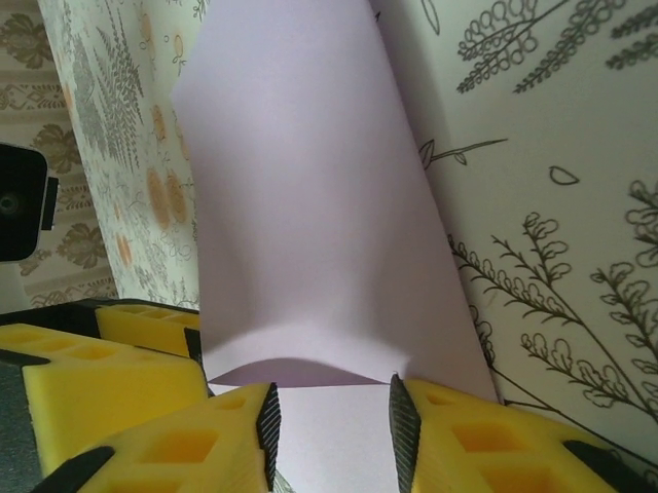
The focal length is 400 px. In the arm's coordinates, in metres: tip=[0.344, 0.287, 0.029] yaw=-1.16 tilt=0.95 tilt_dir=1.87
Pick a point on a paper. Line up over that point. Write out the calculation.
Paper: at (308, 205)
Spot straight below the gripper: (370, 381)
Offset right in the picture ~ -0.021 m
Offset up in the picture ~ 0.041 m
Picture right, in the arm's axes = (cos(yaw), sin(yaw)) = (cos(-1.16), sin(-1.16)) = (0.399, -0.917)
Picture up, in the arm's axes = (-sin(yaw), cos(yaw)) = (0.917, 0.399)
Move = offset right * picture right + offset up * picture up = -0.021 * (0.399, -0.917) + 0.041 * (0.917, 0.399) = (0.029, 0.036) m
Goal = tip + move = (0.344, 0.287) + (0.029, 0.036) = (0.373, 0.323) m
Length of the move = sqrt(0.029**2 + 0.036**2) = 0.046 m
Lined up to begin with (within 0.02 m)? 0.046 >= 0.02, so no
